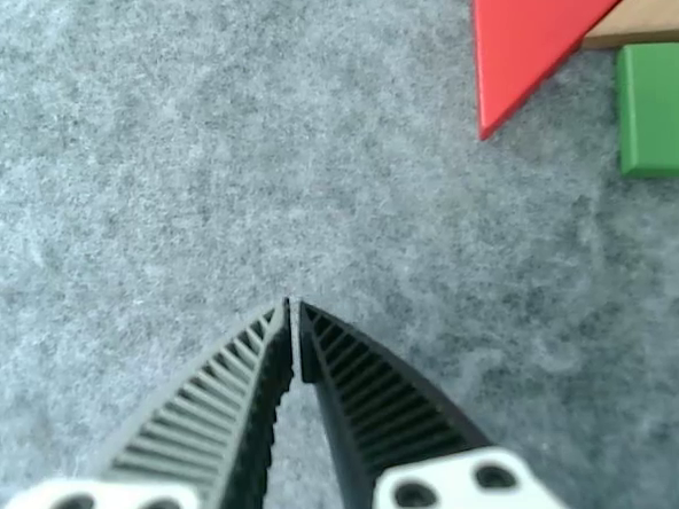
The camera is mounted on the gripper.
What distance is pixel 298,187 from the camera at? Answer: Looks like 15 centimeters.
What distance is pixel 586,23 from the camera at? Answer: Looks like 14 centimeters.
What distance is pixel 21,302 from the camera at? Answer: Looks like 16 centimeters.
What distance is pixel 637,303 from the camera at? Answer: Looks like 13 centimeters.
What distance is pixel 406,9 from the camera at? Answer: Looks like 15 centimeters.
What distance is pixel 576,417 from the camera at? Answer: Looks like 13 centimeters.
